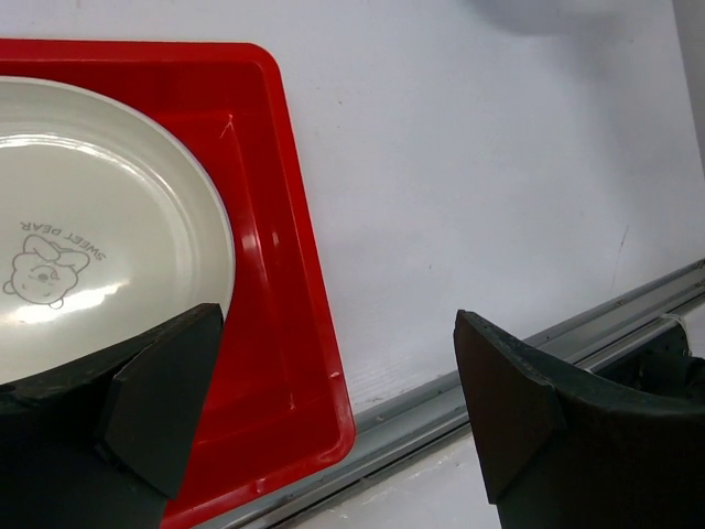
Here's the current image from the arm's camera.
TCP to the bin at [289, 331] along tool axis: 97mm
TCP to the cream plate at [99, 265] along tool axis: 84mm
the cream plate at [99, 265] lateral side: left
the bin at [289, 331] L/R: left
